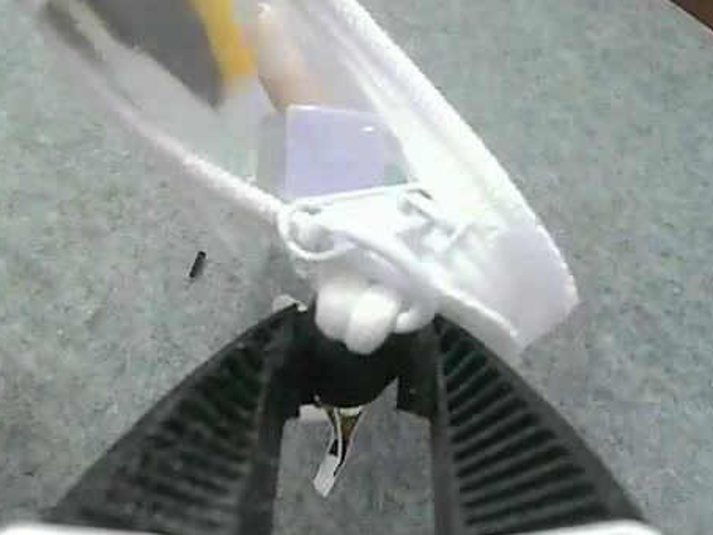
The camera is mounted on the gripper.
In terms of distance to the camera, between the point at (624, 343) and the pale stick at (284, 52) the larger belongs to the point at (624, 343).
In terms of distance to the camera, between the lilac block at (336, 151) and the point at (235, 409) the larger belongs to the lilac block at (336, 151).
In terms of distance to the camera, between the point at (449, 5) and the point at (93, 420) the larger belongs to the point at (449, 5).
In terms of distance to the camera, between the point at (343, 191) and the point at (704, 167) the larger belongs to the point at (704, 167).
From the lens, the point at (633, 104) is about 365 mm away.
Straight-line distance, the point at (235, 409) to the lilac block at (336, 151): 53 mm.
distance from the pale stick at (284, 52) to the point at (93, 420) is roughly 175 mm
